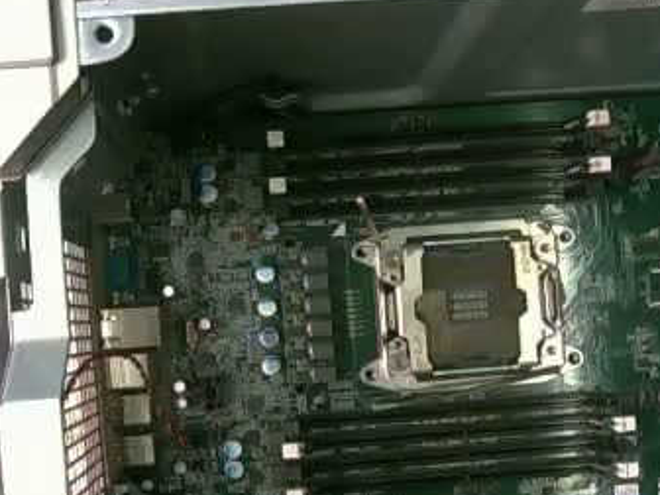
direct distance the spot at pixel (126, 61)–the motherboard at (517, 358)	21.3 centimeters
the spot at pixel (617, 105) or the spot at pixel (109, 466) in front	the spot at pixel (109, 466)
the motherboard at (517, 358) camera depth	35.6 centimeters
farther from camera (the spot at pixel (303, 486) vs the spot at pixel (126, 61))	the spot at pixel (303, 486)
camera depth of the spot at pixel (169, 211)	35.5 centimeters
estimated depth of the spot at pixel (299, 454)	33.1 centimeters
